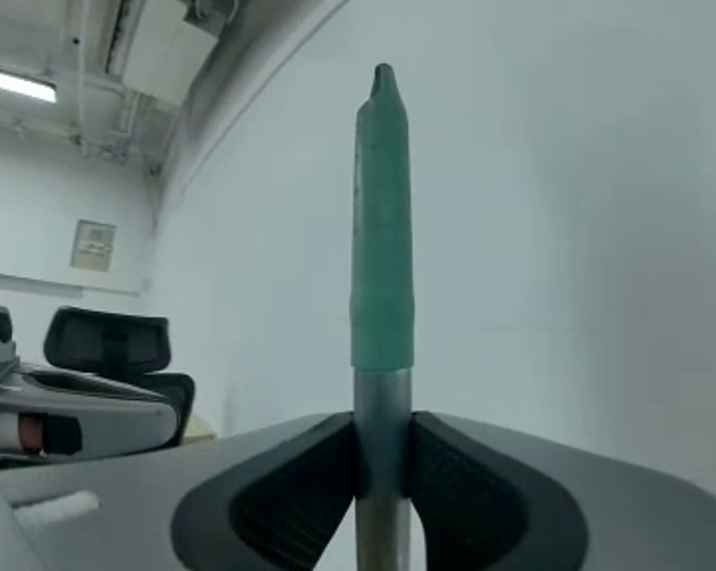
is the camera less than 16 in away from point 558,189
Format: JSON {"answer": true}
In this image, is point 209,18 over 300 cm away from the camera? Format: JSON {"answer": false}
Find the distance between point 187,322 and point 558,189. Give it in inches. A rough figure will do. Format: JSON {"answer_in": 68}
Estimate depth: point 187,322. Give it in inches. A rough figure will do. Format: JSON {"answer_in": 60}
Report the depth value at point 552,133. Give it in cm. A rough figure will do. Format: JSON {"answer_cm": 28}
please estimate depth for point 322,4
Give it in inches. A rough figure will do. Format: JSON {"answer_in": 33}
